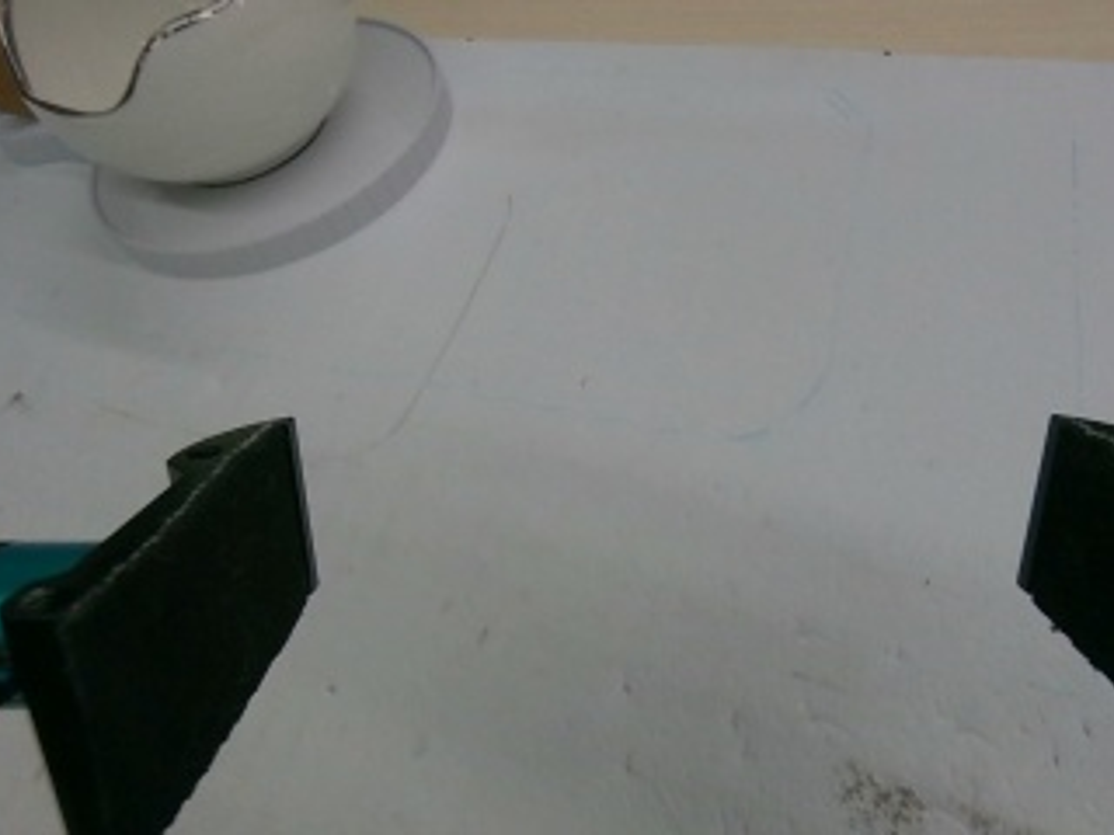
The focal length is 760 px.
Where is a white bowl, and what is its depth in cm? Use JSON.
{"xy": [182, 88], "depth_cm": 26.0}
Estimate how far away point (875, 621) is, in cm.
19.5
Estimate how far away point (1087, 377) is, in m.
0.221
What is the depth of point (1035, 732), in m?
0.175
